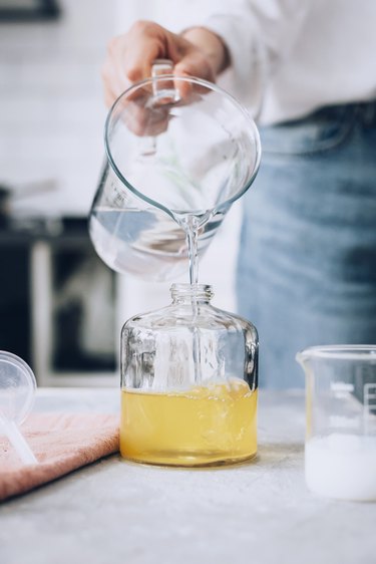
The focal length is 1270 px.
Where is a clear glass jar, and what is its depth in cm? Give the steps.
Location: (189, 382)
Endpoints: (186, 465), (193, 286)
Size in pixels = √((193 − 186)² + (465 − 286)²) = 179 px
Real size ≈ 11.0 cm
Distance = focal length × real size / size in pixels = 1270 × 11.0 / 179 = 78.0 cm
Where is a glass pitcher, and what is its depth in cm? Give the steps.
Location: (169, 172)
Endpoints: (123, 272), (210, 83)
Size in pixels = √((210 − 123)² + (272 − 83)²) = 208 px
Real size ≈ 14.2 cm
Distance = focal length × real size / size in pixels = 1270 × 14.2 / 208 = 86.7 cm
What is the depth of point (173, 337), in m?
0.779
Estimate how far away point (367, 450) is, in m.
0.700
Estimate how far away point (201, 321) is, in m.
0.786
